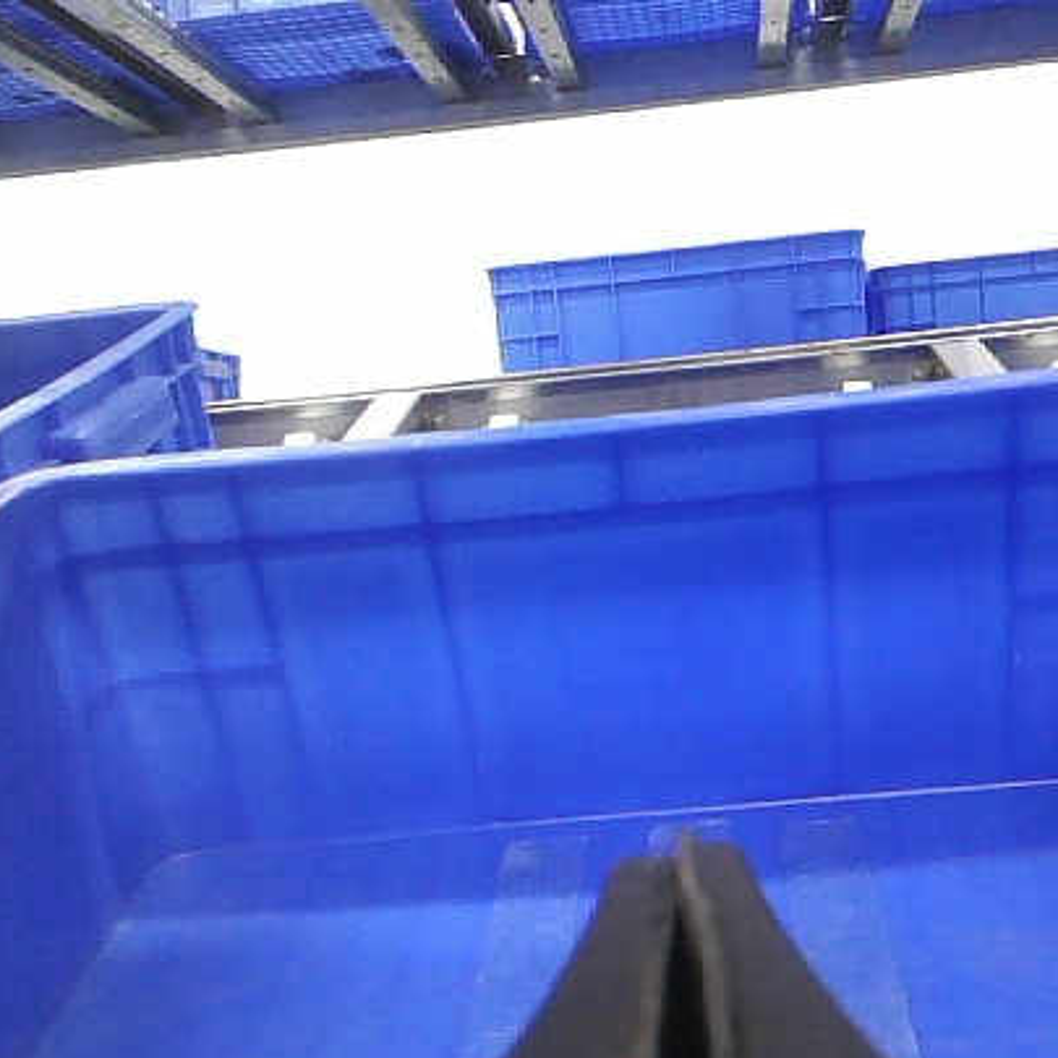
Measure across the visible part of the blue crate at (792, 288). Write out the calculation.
Real span ≈ 42.9 cm
Edges: (497, 320), (863, 282)
Span in pixels = √((863 − 497)² + (320 − 282)²) = 368 px
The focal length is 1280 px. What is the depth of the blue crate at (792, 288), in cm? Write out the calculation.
Distance = focal length × real span / span in pixels = 1280 × 42.9 / 368 = 149.2 cm
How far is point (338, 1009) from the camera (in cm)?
42.6
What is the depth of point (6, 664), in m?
0.42
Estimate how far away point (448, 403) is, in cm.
113.3
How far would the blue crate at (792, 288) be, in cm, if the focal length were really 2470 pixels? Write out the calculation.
Distance = focal length × real span / span in pixels = 2470 × 42.9 / 368 = 287.9 cm
